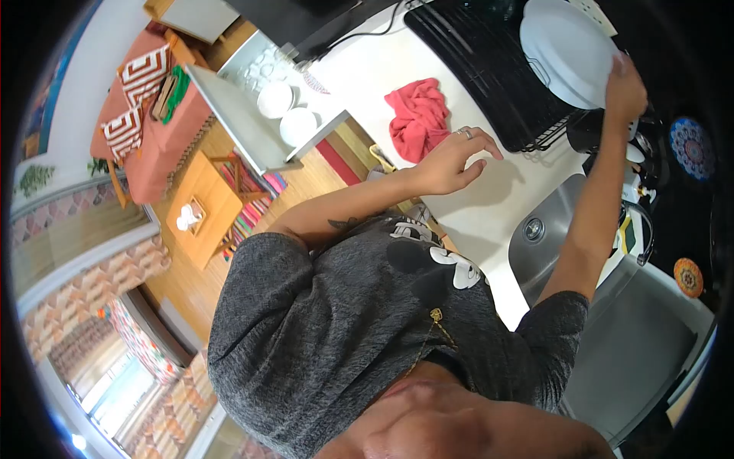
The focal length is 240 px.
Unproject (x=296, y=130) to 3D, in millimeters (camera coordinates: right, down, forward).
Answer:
(-262, -379, 760)

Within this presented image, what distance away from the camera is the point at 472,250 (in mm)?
524

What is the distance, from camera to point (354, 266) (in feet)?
0.801

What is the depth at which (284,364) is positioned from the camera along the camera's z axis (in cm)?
15.2

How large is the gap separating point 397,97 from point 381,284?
38.3cm

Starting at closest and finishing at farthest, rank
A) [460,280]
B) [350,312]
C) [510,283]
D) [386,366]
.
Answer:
[386,366] → [350,312] → [460,280] → [510,283]

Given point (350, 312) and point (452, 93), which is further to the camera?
point (452, 93)

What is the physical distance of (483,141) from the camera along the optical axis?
0.266 meters

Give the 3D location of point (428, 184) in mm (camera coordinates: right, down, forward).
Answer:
(80, -68, 304)

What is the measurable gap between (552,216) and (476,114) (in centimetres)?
53.4

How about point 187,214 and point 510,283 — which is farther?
point 187,214

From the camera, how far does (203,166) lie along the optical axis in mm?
1018

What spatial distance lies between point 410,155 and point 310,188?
104.2cm

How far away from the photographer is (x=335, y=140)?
4.374ft

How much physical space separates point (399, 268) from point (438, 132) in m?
0.321

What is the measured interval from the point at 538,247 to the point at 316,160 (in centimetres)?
127.0

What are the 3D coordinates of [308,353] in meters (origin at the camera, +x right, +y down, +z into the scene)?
(-0.047, 0.092, 0.164)

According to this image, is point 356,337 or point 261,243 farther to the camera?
point 261,243

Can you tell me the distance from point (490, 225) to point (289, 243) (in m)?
0.446

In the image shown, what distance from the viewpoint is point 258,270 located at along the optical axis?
218mm

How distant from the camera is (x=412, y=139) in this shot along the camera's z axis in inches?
17.65

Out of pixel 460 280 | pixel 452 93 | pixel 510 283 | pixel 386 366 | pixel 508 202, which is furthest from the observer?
pixel 510 283

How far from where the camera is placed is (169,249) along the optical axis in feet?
5.636
